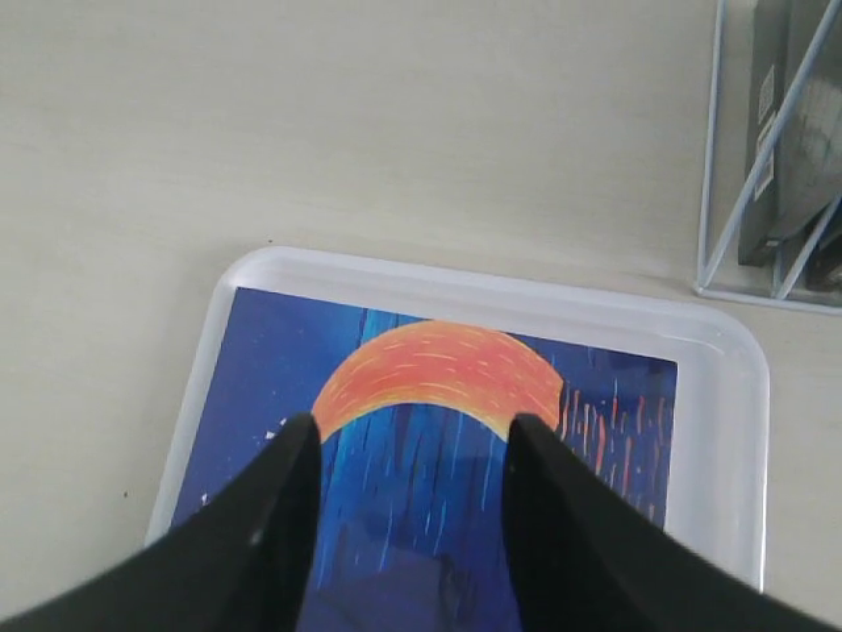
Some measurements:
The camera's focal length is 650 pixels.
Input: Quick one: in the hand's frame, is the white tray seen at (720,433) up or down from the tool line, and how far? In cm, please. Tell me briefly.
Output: Go 8.8 cm down.
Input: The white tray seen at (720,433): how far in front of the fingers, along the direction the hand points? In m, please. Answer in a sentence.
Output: The white tray seen at (720,433) lies ahead of the gripper tips, along the gripper axis, by 0.143 m.
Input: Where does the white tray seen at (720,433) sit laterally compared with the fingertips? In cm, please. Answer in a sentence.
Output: The left/right displacement of the white tray seen at (720,433) relative to the tool tip is 13.4 cm right.
